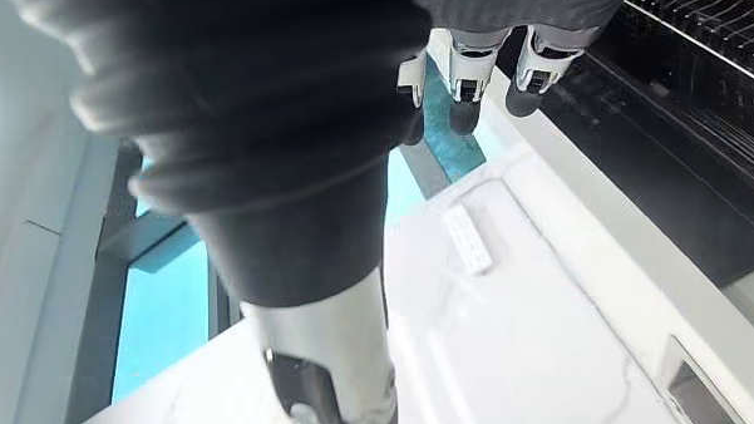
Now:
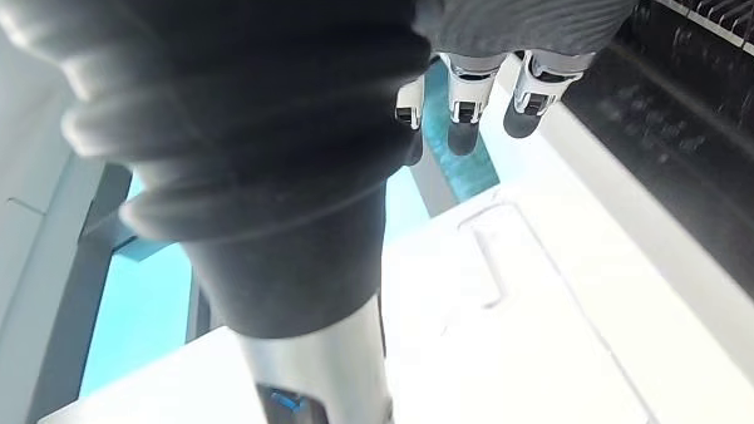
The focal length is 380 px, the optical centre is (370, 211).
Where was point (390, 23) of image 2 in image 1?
on the gripper
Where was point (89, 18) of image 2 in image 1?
on the gripper
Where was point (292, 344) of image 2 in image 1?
moved
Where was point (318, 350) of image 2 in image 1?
moved
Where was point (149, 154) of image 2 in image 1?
on the gripper
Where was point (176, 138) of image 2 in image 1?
on the gripper
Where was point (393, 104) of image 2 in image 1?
on the gripper
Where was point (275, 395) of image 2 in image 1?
on the gripper
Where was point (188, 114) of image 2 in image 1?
on the gripper
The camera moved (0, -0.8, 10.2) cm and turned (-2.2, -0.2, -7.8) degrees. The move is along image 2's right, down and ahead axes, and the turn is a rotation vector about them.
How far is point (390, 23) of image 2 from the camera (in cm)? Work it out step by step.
In image 1: it moves with the camera, so can't triangulate
Depth ≈ 5.7 cm
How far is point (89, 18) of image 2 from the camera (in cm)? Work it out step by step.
In image 1: it moves with the camera, so can't triangulate
Depth ≈ 4.3 cm
